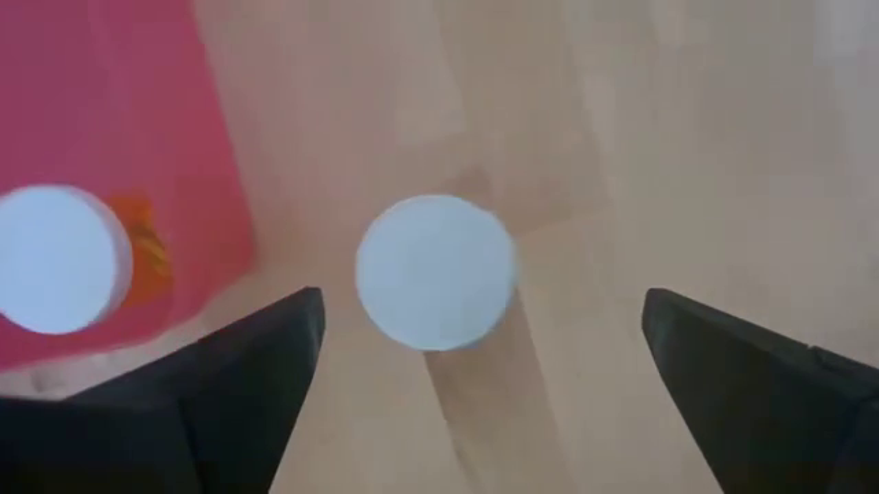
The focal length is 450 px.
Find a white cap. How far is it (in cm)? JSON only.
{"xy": [65, 244], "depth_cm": 13.5}
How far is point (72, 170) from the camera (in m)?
0.205
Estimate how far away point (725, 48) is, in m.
0.175
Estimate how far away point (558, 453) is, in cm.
19.8
